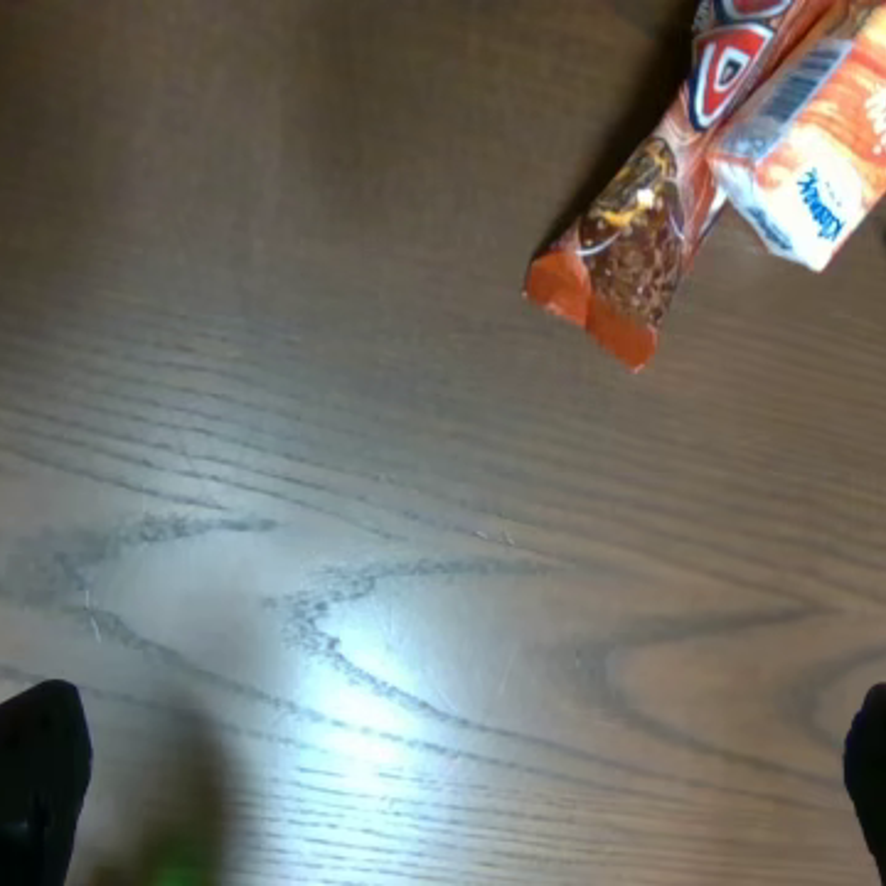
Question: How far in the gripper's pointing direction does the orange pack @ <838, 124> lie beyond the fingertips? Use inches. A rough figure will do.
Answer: 7 in.

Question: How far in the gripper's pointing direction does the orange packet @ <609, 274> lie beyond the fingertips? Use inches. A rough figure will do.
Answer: 7 in.

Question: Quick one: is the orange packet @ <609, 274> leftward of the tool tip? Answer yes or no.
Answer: No.

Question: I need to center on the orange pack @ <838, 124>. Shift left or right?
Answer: Right.

